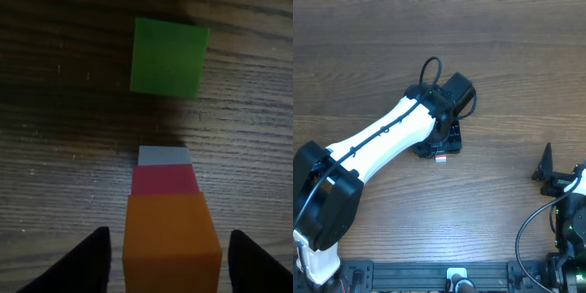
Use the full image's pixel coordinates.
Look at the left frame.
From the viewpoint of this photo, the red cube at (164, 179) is 0.10 metres away.
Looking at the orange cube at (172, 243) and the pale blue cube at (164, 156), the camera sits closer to the orange cube.
